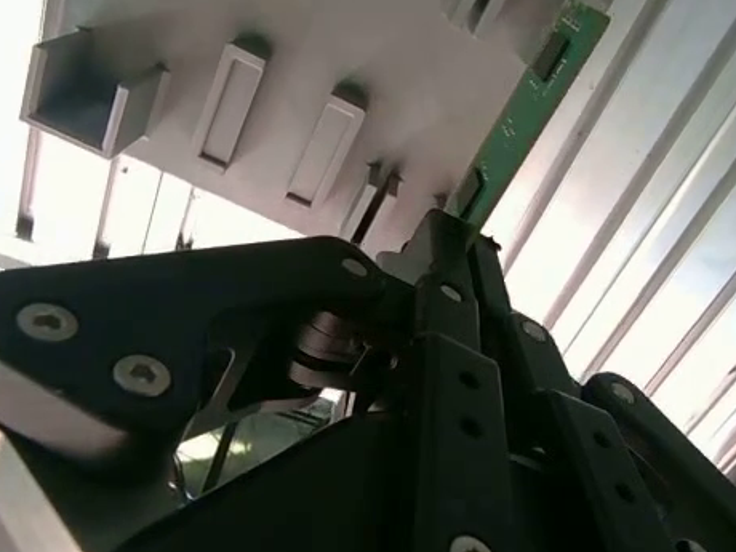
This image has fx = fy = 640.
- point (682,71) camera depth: 278 millimetres
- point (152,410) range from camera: 73 millimetres
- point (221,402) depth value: 102 millimetres
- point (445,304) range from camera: 118 millimetres
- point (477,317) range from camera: 121 millimetres
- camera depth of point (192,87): 292 millimetres
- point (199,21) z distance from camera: 278 millimetres
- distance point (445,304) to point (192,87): 217 millimetres
